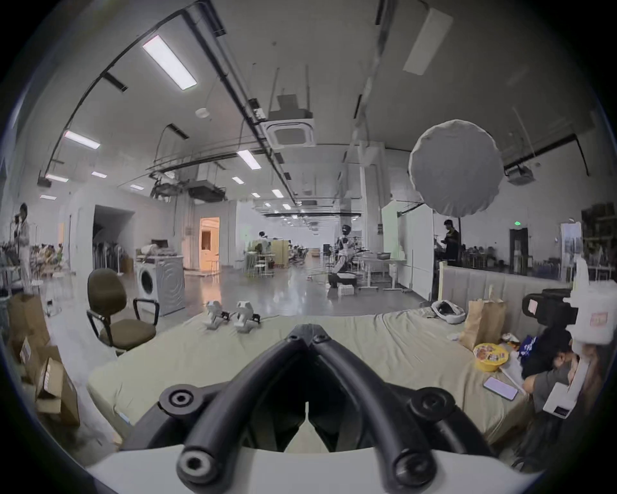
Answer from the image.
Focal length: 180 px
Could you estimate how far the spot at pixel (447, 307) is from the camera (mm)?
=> Its depth is about 1002 mm.
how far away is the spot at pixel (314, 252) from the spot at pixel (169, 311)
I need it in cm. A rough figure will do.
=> Straight line: 560 cm.
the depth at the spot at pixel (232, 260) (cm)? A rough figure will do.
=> Maybe 673 cm.
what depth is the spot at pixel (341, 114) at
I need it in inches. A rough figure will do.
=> Maybe 183 in.
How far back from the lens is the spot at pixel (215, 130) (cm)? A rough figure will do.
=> The camera is 487 cm from the spot at pixel (215, 130).
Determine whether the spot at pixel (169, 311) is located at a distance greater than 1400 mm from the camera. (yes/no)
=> yes
